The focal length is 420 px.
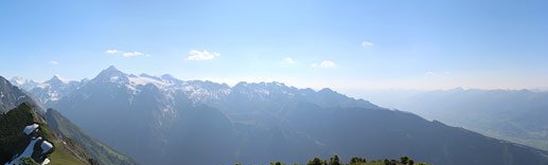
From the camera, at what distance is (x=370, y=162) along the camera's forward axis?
53.5 m

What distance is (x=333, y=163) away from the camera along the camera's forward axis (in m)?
55.7

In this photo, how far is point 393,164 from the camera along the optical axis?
5129cm

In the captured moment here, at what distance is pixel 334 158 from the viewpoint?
5663 cm

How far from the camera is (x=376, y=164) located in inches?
2019

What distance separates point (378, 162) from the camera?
52601mm
